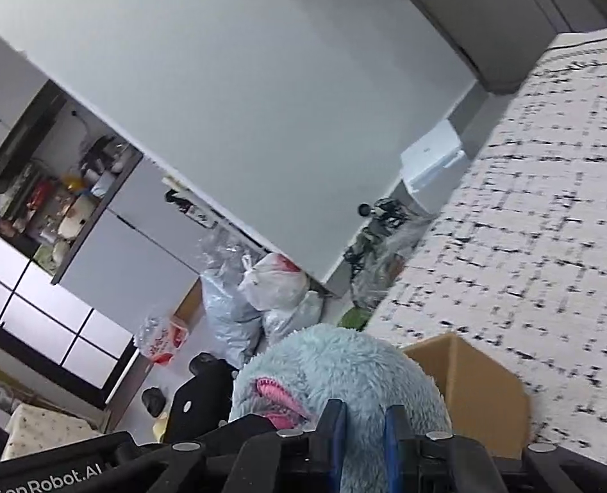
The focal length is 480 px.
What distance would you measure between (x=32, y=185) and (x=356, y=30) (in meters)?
2.132

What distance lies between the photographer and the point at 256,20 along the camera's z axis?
4.178 ft

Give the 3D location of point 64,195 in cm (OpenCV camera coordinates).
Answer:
(-139.1, -32.2, 252.9)

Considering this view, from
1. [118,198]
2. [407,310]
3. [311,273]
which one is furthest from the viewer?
[118,198]

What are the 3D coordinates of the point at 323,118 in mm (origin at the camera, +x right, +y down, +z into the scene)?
(52, -383, 1394)

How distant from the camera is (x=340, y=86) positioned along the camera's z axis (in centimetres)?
139.3

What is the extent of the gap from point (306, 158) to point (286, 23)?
415 millimetres

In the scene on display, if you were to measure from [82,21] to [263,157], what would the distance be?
0.670 m

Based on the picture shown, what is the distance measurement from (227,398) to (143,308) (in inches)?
54.82

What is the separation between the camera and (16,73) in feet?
7.027

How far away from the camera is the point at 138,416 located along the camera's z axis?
7.853 feet

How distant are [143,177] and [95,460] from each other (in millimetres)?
2420

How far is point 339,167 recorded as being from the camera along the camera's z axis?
1436 mm

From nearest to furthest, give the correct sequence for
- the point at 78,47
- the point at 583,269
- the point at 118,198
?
the point at 583,269, the point at 78,47, the point at 118,198

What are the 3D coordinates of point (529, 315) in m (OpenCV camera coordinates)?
(0.176, 0.052, 0.341)

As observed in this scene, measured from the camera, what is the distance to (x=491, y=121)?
145.2 centimetres

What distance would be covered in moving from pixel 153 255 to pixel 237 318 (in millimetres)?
1025

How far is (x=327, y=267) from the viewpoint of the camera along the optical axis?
148.7 centimetres

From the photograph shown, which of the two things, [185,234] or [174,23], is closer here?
[174,23]

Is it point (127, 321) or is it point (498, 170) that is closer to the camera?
point (498, 170)

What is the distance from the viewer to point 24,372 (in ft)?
8.647

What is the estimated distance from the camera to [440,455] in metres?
0.089

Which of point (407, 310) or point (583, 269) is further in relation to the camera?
point (407, 310)
